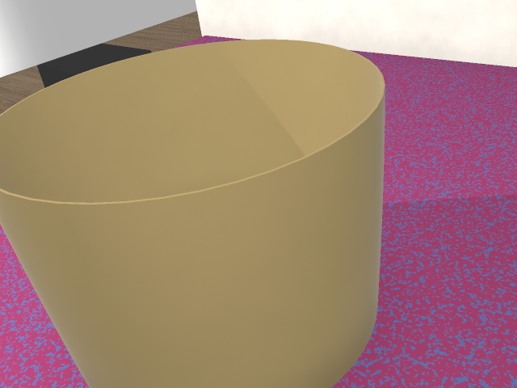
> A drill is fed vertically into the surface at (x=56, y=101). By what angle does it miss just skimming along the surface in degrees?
1
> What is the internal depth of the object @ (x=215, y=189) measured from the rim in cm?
13.9
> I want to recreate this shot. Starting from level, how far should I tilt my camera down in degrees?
31
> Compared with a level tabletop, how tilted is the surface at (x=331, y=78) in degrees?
89
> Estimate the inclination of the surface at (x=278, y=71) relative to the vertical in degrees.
1
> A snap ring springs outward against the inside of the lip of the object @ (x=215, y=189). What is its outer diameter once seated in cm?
21.2
